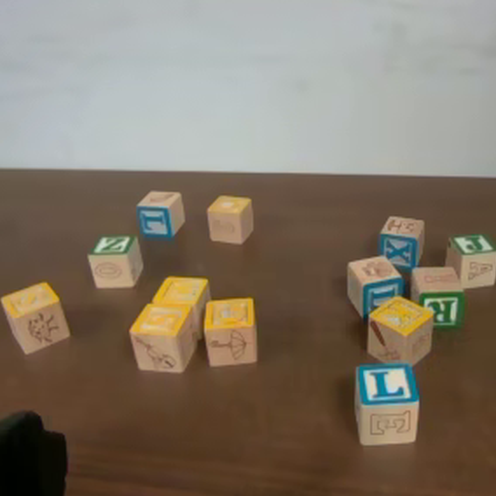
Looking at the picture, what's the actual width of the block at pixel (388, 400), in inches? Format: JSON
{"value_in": 1.3}
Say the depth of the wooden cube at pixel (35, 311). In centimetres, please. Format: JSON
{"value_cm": 37.3}
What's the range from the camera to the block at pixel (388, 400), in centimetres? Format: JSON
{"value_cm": 29.4}
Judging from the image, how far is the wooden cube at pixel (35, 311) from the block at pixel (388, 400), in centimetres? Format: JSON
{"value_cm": 24.1}
